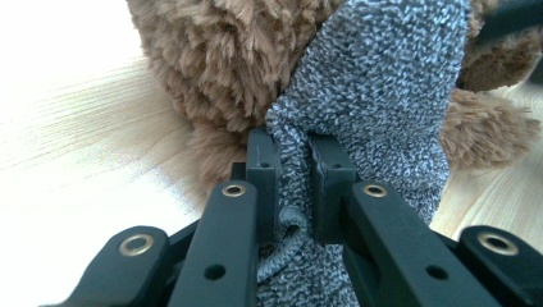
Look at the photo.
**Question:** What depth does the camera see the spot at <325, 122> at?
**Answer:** 9.8 centimetres.

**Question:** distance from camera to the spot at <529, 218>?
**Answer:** 20.1 centimetres.

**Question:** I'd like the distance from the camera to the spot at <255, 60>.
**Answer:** 9.8 centimetres.

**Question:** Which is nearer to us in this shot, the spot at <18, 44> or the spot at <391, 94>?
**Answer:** The spot at <391, 94>.

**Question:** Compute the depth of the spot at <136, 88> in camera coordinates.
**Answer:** 14.5 centimetres.

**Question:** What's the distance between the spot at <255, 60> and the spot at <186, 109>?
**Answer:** 4.1 centimetres.

